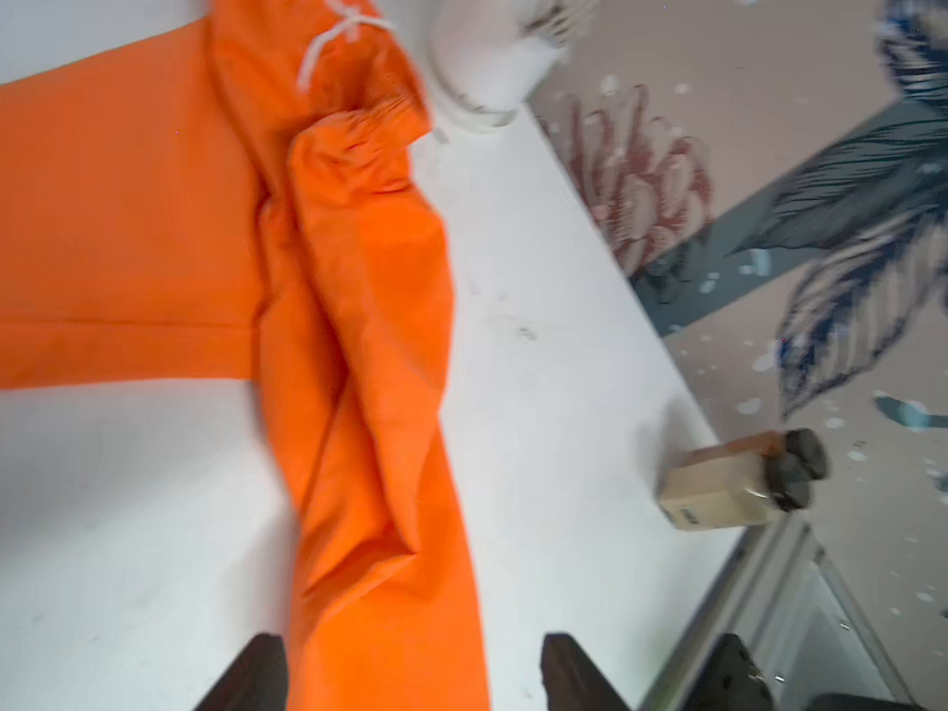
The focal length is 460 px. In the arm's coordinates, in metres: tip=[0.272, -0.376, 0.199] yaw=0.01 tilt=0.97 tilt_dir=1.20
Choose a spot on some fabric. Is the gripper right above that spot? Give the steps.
Fabric: pixel (148, 212)
Where the gripper would land: (257, 623)
Error right in the image ≈ -0.094 m
Error up in the image ≈ 0.214 m
Image right, in the arm's axes = (cos(yaw), sin(yaw)) = (cos(0.01), sin(0.01)) = (1.000, 0.010)
Image up, in the arm's axes = (-sin(yaw), cos(yaw)) = (-0.010, 1.000)
Move = error right × image right + error up × image up = -0.094 × (1.000, 0.010) + 0.214 × (-0.010, 1.000) = (-0.096, 0.213) m
New position = tip + move = (0.272, -0.376) + (-0.096, 0.213) = (0.176, -0.163) m
Distance to move = √((-0.096)² + 0.213²) = 0.234 m
Lined up (within 0.02 m)? 0.234 ≥ 0.02, so no
